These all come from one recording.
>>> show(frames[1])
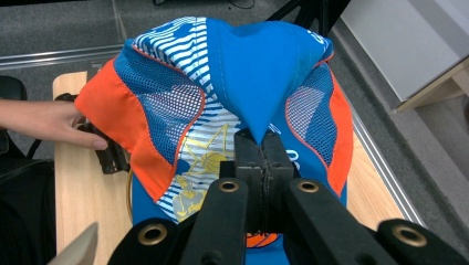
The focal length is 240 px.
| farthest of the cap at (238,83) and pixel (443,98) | pixel (443,98) |
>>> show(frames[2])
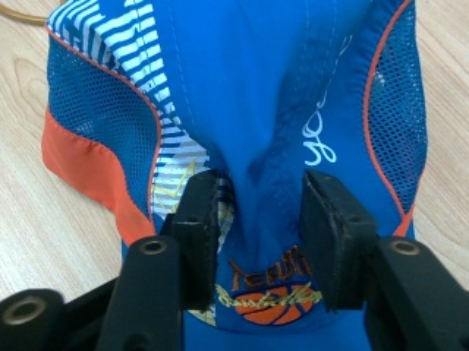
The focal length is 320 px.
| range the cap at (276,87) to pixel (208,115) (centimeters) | 2.3 |
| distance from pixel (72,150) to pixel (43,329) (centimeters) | 12.4 |
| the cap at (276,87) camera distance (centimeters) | 9.9 |
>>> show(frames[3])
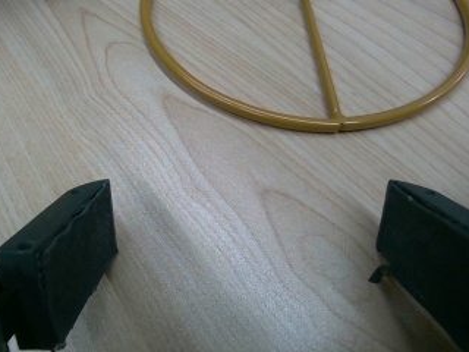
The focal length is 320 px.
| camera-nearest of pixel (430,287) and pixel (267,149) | pixel (430,287) |
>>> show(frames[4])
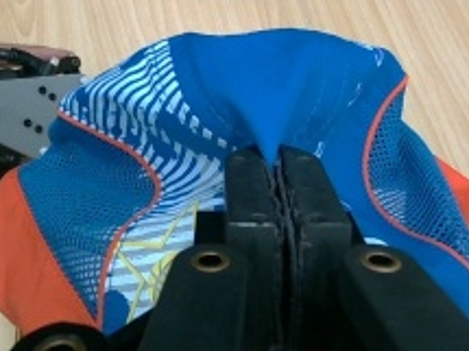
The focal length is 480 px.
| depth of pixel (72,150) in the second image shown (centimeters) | 15.8 |
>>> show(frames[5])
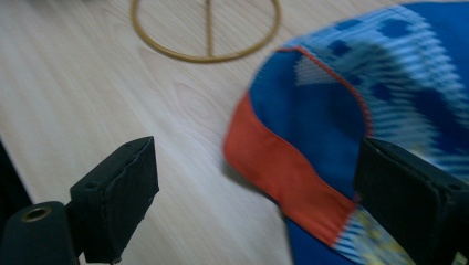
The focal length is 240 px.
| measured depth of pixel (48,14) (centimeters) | 24.1 |
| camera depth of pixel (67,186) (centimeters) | 16.8 |
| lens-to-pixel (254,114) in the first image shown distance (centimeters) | 10.7 |
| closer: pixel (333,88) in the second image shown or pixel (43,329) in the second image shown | pixel (43,329) in the second image shown |
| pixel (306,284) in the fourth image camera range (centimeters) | 8.0 |
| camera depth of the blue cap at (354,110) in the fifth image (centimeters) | 12.6 |
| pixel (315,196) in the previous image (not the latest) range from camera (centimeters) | 8.6 |
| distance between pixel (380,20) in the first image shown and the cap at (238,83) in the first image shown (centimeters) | 157.9 |
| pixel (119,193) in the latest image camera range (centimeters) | 6.6 |
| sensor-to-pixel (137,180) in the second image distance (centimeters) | 14.0 |
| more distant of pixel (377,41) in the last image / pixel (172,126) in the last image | pixel (172,126) in the last image |
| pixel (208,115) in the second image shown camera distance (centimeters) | 10.0 |
